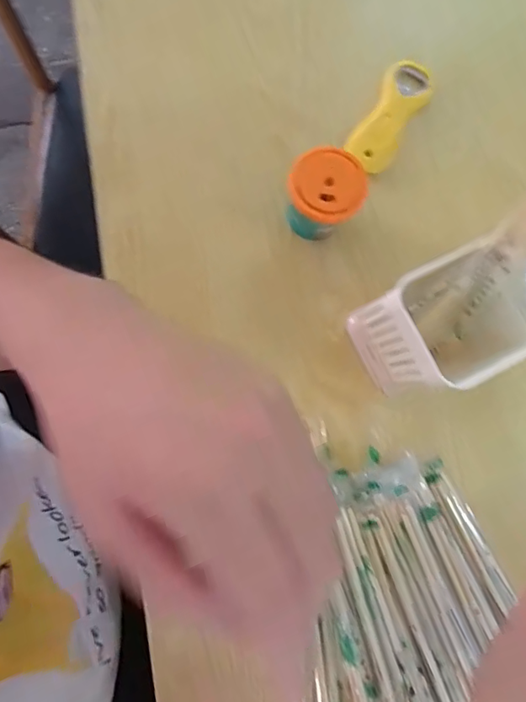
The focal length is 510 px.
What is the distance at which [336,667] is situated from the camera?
404 millimetres

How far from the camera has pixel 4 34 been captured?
3.962 ft

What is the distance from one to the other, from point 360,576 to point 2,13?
147.4 centimetres

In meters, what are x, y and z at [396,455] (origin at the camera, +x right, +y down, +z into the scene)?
(0.107, 0.080, 0.421)

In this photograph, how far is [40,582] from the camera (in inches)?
13.79

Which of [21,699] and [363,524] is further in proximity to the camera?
[363,524]

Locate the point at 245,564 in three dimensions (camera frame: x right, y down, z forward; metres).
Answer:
(-0.006, 0.070, 0.178)

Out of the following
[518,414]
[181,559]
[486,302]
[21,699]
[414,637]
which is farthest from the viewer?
[518,414]

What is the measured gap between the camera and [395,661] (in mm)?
394

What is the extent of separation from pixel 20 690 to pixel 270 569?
0.214 metres

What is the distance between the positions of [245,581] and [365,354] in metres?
0.282

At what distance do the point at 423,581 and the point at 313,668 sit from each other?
0.355ft

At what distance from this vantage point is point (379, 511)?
15.54 inches

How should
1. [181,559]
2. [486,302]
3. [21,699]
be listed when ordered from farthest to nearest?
1. [486,302]
2. [21,699]
3. [181,559]

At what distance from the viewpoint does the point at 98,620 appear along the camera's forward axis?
41.5 cm

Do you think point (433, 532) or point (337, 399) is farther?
point (337, 399)

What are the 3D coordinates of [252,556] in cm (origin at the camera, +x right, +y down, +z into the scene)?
(-0.4, 6.7, 17.8)

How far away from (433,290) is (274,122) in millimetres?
222

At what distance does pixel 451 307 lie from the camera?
0.363 metres

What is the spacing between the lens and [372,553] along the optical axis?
396mm

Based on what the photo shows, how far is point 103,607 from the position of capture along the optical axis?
1.401 feet

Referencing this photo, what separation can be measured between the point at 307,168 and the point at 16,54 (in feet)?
4.221

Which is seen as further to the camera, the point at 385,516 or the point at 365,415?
the point at 365,415
